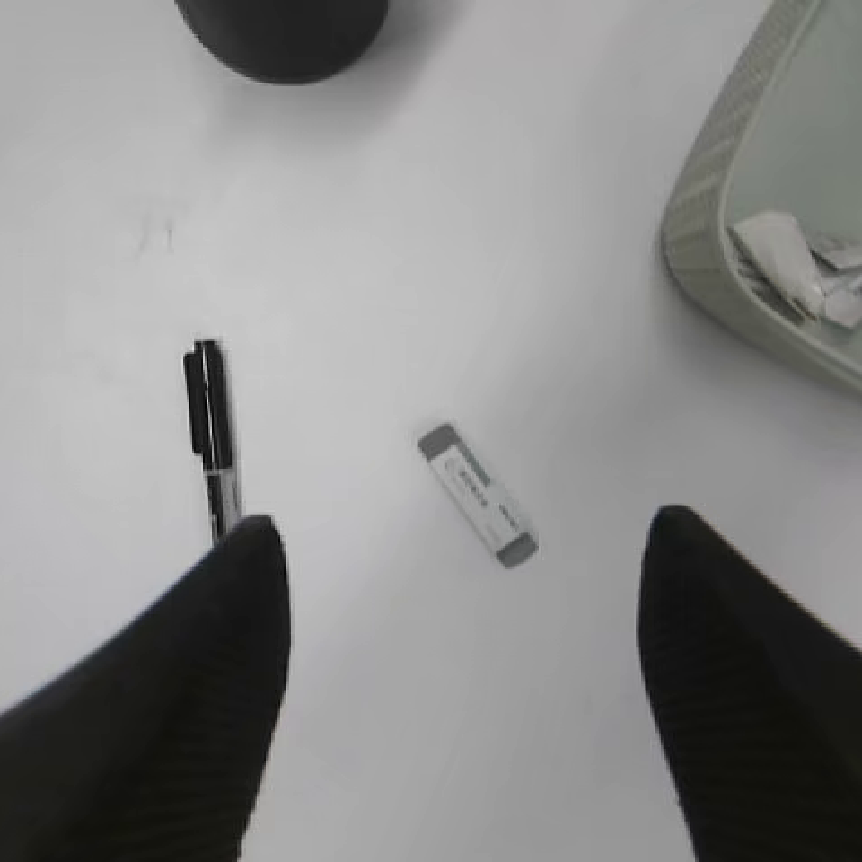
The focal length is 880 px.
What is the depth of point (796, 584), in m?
0.36
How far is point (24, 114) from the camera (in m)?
0.31
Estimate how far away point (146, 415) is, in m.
0.32
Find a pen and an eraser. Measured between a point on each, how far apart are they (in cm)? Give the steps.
Pen: pixel (211, 426), depth ≈ 31.9 cm
Eraser: pixel (482, 498), depth ≈ 33.2 cm
Offset in the image plane ≈ 10.2 cm
Depth offset = 33.2 - 31.9 = 1.3 cm
Distance = sqrt(offset in the image plane^2 + depth offset^2) = sqrt(10.2^2 + 1.3^2) = 10.3 cm
